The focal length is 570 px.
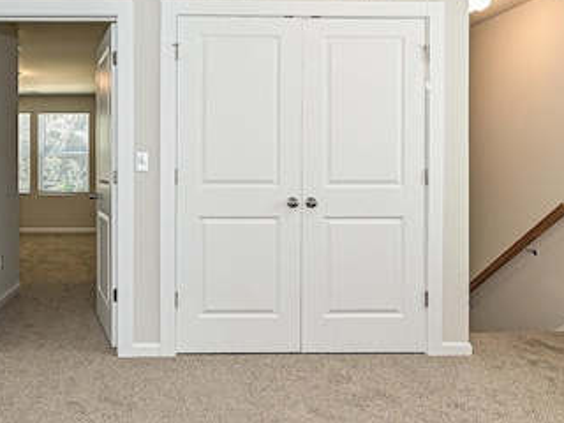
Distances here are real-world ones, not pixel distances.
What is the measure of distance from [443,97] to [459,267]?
3.39ft

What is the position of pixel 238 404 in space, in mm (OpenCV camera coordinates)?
(-227, 928, 2823)

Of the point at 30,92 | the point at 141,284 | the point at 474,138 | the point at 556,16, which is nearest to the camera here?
the point at 141,284

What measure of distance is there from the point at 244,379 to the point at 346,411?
58 centimetres

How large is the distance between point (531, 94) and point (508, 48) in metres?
0.50

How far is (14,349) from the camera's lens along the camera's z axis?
11.1ft

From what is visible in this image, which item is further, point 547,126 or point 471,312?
point 471,312

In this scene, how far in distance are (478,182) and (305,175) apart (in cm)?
269

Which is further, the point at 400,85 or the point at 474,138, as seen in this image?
the point at 474,138

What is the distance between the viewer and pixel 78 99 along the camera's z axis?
951 centimetres

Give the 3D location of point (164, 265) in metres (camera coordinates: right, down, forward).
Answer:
(-0.71, 0.32, 3.36)

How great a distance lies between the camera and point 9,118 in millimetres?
4579

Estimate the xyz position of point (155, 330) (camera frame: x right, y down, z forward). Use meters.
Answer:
(-0.78, 0.72, 3.41)

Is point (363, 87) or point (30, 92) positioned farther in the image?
point (30, 92)

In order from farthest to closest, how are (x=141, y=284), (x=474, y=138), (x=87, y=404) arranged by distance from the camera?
1. (x=474, y=138)
2. (x=141, y=284)
3. (x=87, y=404)

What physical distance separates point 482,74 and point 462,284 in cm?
247

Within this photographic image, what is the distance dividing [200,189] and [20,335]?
1642mm

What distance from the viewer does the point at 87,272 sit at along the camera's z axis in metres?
6.08

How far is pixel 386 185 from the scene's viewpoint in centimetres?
362

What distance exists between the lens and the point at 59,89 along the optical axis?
8945mm

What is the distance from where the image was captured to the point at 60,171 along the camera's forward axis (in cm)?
953

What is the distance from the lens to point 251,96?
11.2 ft

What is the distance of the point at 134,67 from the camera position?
3242 millimetres
